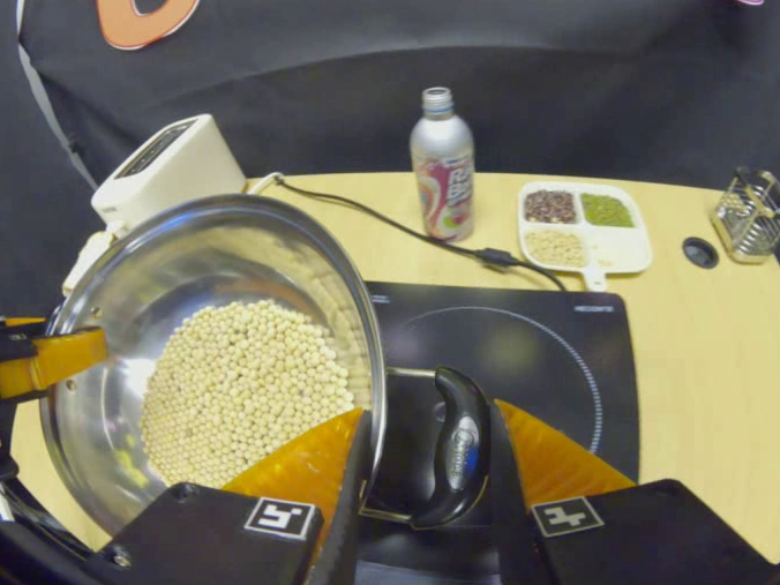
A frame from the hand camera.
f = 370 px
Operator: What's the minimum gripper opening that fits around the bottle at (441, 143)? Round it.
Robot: 6 cm
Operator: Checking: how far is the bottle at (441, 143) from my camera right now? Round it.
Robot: 34 cm
